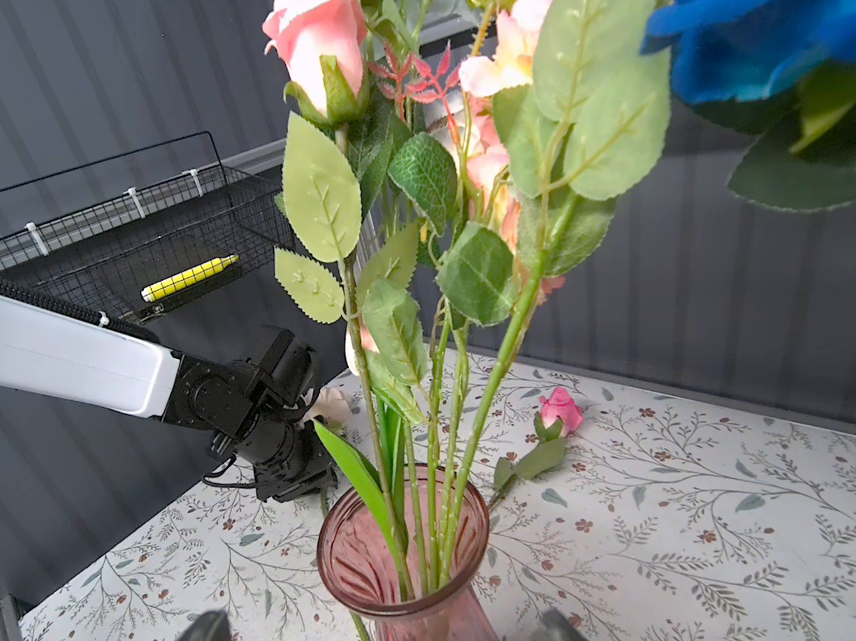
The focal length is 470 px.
Along the horizontal axis, does the deep blue rose seen at <757, 20> sit right of the gripper? yes
Someone wants to drag the deep blue rose seen at <757, 20> to the pink rose seen at <315, 26>. Do they drag it right or left in the picture? left
up or down in the image to move the gripper away from the pink rose seen at <315, 26>? down
Okay, so there's the pink rose seen at <315, 26>. Is the deep blue rose seen at <757, 20> closer to the camera than that, or farther? closer
